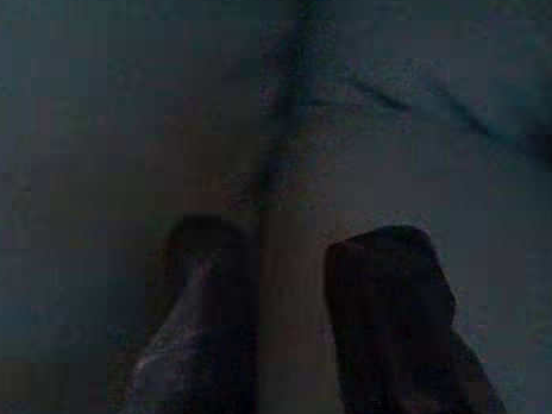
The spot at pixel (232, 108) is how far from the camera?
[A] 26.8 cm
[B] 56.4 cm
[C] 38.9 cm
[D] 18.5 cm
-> D
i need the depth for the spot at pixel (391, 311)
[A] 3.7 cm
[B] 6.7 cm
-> B
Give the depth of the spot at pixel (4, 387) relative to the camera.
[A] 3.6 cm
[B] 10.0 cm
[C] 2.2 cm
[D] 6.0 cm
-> B
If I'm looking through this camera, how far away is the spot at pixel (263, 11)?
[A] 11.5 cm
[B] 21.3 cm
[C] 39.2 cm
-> B
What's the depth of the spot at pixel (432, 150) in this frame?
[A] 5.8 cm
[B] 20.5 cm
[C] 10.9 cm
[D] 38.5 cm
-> B
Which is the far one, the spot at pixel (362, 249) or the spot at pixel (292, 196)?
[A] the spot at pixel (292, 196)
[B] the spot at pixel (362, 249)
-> A
